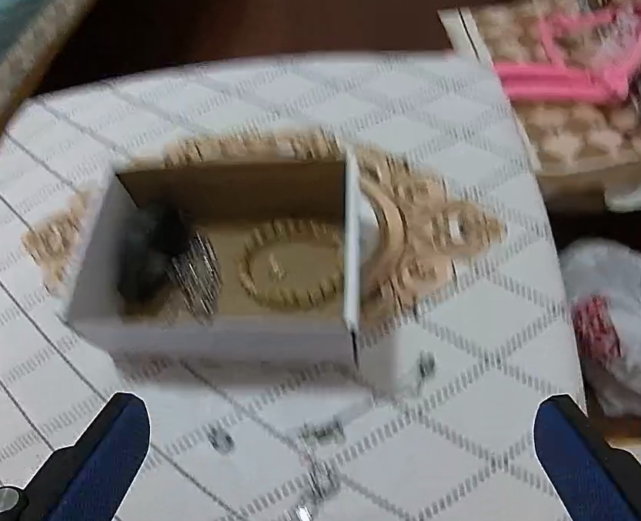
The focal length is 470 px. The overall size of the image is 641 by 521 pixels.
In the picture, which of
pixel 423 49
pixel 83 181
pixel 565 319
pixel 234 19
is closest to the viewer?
pixel 565 319

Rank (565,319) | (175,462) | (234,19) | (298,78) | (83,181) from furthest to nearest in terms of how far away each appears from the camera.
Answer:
(234,19) > (298,78) > (83,181) > (565,319) > (175,462)

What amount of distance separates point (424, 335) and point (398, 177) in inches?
5.31

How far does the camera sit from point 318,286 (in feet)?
1.079

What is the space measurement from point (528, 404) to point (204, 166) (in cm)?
26.5

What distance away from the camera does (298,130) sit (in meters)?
0.412

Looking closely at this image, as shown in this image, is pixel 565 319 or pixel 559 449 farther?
pixel 565 319

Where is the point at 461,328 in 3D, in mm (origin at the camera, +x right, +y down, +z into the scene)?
(94, 45, 306)

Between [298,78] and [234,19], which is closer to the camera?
[298,78]

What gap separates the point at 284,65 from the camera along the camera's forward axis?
1.521ft

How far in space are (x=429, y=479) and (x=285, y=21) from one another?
135.1cm

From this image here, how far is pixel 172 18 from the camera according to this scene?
1388 millimetres

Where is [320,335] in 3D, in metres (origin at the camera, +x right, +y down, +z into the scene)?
(0.000, 0.039, 0.247)

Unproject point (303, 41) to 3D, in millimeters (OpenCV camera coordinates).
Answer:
(-51, -609, 1229)

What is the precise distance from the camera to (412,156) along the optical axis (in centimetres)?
38.5

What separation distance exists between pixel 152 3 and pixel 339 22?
732 millimetres

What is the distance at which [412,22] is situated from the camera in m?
1.247

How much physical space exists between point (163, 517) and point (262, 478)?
0.235ft

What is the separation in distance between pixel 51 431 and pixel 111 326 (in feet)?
0.393

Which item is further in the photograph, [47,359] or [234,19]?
[234,19]

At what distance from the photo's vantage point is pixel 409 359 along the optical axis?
0.299 m

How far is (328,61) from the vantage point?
0.460m

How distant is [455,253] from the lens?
1.099 feet
